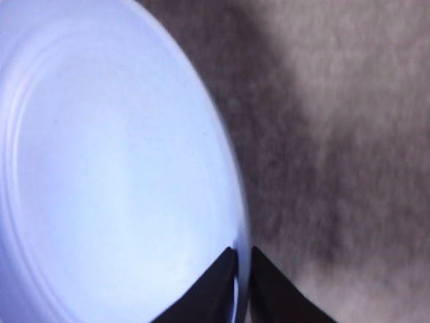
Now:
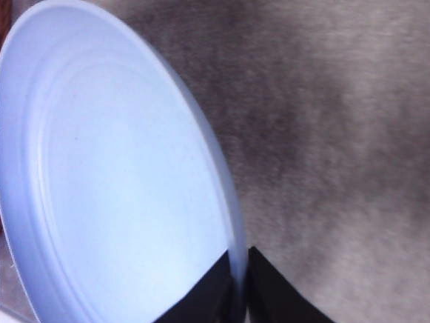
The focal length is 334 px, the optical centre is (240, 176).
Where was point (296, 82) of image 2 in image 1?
[295, 114]
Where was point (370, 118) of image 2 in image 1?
[395, 166]
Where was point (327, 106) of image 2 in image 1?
[336, 147]
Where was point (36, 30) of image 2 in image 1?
out of view
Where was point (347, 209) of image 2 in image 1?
[364, 280]
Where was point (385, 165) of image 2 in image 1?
[415, 229]
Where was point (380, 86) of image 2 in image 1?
[408, 124]
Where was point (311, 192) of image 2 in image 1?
[318, 254]
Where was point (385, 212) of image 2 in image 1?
[415, 289]
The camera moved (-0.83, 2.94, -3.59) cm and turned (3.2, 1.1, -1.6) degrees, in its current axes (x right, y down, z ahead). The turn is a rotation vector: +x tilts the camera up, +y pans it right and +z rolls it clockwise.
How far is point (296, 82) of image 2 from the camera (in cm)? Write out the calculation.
In image 1: (295, 114)
Lens distortion: small
Corrected for the turn = (295, 114) rotated by (-3.2, -1.1, 1.6) degrees = (289, 135)
Disparity in y = 135 − 82 = 53 px
Pixels from centre = 135 − 176 = -41 px
Depth = (focal length × move down − pixels from centre × move ahead) / disparity = (334 × 2.94 − (-41) × (-3.59)) / 53 = (981.96 − 147.19) / 53 = 834.77 / 53 = 15.8 cm
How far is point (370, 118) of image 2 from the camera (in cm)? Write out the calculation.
In image 1: (395, 166)
Lens distortion: small
Corrected for the turn = (395, 166) rotated by (-3.2, -1.1, 1.6) degrees = (387, 189)
Disparity in y = 189 − 118 = 71 px
Pixels from centre = 189 − 176 = 13 px
Depth = (focal length × move down − pixels from centre × move ahead) / disparity = (334 × 2.94 − 13 × (-3.59)) / 71 = (981.96 − (-46.67)) / 71 = 1028.63 / 71 = 14.5 cm
